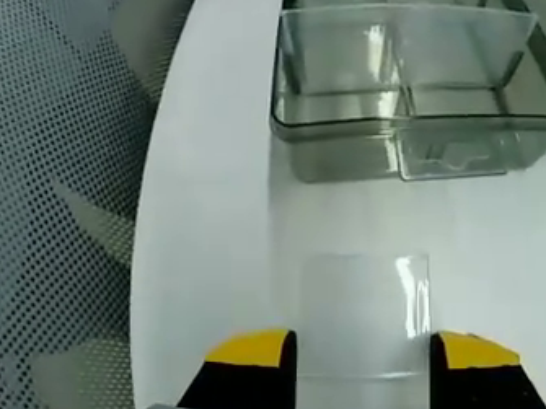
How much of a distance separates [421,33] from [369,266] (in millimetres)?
102

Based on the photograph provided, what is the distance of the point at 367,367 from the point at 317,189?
77 mm

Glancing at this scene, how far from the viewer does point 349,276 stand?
133 millimetres

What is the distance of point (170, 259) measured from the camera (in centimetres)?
15.3

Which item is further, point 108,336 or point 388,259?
point 108,336

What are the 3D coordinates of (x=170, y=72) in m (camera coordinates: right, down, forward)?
(-0.068, -0.079, 0.199)

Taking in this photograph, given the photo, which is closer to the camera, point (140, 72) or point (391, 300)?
point (391, 300)

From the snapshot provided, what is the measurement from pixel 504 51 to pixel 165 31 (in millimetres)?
230

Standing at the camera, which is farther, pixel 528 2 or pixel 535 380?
pixel 528 2

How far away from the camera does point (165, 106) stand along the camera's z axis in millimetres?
188

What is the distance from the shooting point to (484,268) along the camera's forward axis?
120mm

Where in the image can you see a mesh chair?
(22,108)

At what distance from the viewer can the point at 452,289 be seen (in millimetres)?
121

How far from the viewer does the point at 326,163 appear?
132 millimetres

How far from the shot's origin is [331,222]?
5.62 inches

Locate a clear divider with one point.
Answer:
[362, 289]

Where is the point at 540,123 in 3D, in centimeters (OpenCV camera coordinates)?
(9.0, -2.8, 9.0)

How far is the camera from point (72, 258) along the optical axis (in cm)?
15.8
